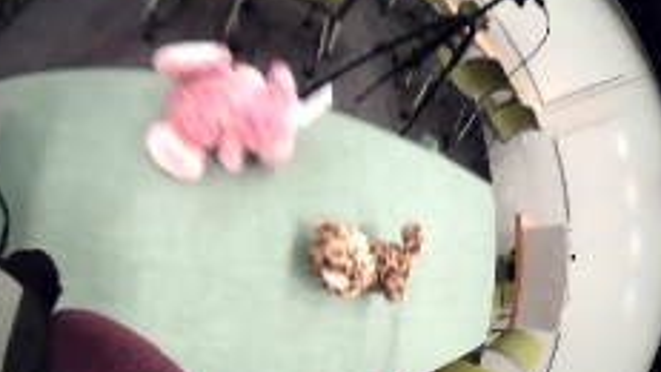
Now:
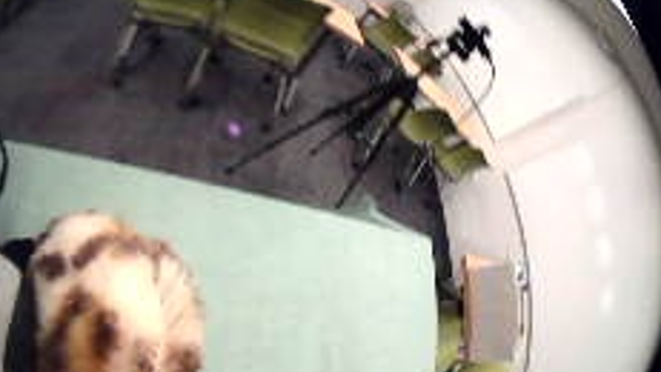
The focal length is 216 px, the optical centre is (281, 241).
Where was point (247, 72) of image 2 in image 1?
[284, 23]
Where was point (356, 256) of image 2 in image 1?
[428, 189]
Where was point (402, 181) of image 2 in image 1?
[450, 136]
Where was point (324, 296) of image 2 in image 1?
[399, 227]
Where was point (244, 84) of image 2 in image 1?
[282, 33]
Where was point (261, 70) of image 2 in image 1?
[300, 16]
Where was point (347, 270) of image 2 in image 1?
[420, 203]
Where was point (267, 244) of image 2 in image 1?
[342, 162]
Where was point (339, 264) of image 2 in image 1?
[412, 195]
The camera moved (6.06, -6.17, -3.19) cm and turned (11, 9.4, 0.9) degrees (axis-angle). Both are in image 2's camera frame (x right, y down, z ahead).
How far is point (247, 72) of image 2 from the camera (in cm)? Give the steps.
In image 1: (284, 23)
Lens distortion: too large to triangulate
Estimated depth ≈ 139.2 cm
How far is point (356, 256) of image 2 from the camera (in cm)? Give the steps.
In image 1: (428, 189)
Lens distortion: too large to triangulate
Estimated depth ≈ 45.7 cm
